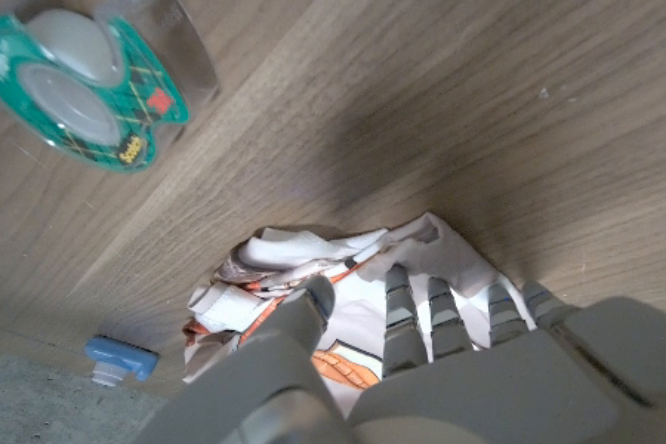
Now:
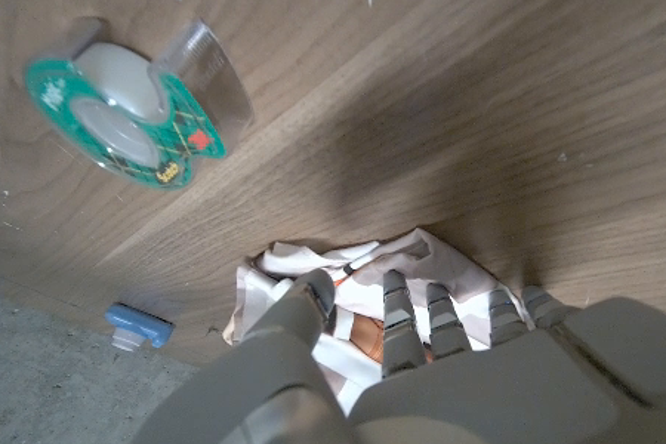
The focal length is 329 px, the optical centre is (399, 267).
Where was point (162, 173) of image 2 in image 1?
[124, 152]
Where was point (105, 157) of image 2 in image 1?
[62, 139]
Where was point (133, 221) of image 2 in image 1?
[105, 231]
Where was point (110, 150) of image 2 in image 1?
[66, 129]
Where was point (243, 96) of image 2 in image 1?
[206, 60]
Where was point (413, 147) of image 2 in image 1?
[389, 100]
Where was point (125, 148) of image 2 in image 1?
[81, 127]
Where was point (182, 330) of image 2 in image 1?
[168, 361]
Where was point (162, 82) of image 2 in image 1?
[112, 30]
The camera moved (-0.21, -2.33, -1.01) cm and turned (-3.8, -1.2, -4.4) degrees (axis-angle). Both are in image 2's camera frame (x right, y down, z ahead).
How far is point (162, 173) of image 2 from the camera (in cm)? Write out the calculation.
Match in image 1: (124, 152)
Lens distortion: small, but non-square pixels can throw off triangulation
Estimated depth ≈ 14.6 cm
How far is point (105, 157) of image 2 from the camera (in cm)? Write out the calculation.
Match in image 1: (62, 139)
Lens distortion: small, but non-square pixels can throw off triangulation
Estimated depth ≈ 14.3 cm
